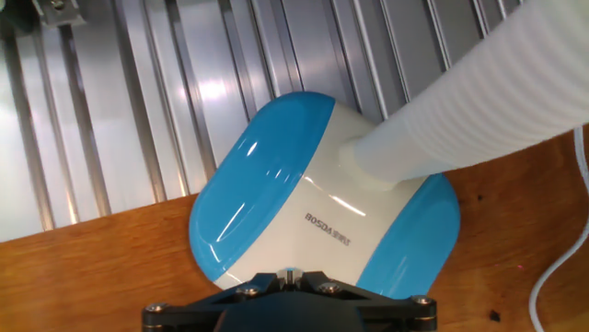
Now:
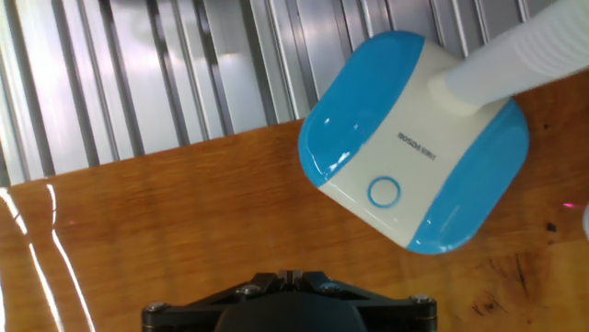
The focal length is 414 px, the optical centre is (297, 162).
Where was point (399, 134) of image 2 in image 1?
[307, 214]
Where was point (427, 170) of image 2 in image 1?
[341, 257]
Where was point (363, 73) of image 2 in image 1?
[263, 141]
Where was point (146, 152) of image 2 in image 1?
[3, 240]
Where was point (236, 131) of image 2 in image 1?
[113, 211]
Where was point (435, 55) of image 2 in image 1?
[347, 120]
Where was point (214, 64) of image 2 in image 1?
[89, 128]
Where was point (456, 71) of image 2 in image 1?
[363, 143]
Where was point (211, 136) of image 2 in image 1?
[82, 219]
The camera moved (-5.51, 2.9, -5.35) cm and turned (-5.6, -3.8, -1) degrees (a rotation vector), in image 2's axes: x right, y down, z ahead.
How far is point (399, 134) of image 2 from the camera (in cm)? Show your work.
In image 1: (307, 214)
Lens distortion: small
Corrected for the turn = (307, 214) rotated by (5.6, 3.8, 1) degrees = (334, 174)
Shift in x = 334 - 399 = -65 px
Pixels from centre = 334 - 297 = 37 px
Depth = (focal length * move right - pixels from centre * move ahead) / shift = (414 * (-5.51) - 37 * (-5.35)) / (-65) = (-2281.14 - (-197.95)) / (-65) = -2083.19 / (-65) = 32.0 cm
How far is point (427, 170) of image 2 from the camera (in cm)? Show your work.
In image 1: (341, 257)
Lens distortion: small
Corrected for the turn = (341, 257) rotated by (5.6, 3.8, 1) degrees = (367, 217)
Shift in x = 367 - 427 = -60 px
Pixels from centre = 367 - 297 = 70 px
Depth = (focal length * move right - pixels from centre * move ahead) / shift = (414 * (-5.51) - 70 * (-5.35)) / (-60) = (-2281.14 - (-374.5)) / (-60) = -1906.64 / (-60) = 31.8 cm
